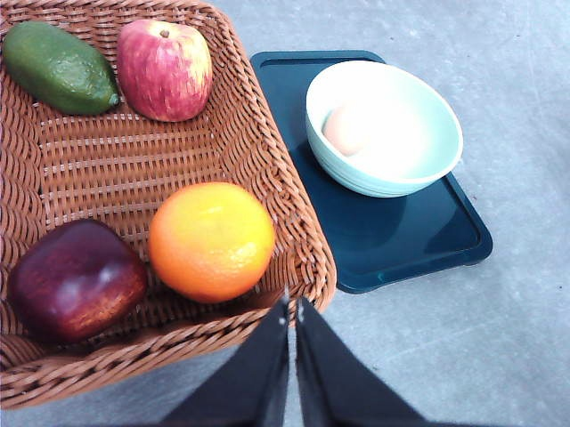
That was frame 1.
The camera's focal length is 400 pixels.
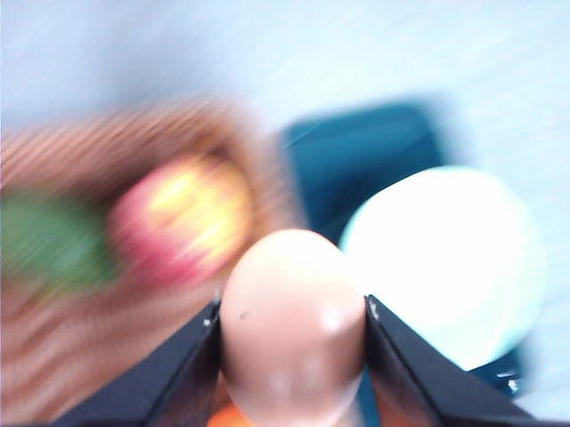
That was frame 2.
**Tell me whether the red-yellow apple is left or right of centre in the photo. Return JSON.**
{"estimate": "left"}

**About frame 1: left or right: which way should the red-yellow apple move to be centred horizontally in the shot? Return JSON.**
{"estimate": "right"}

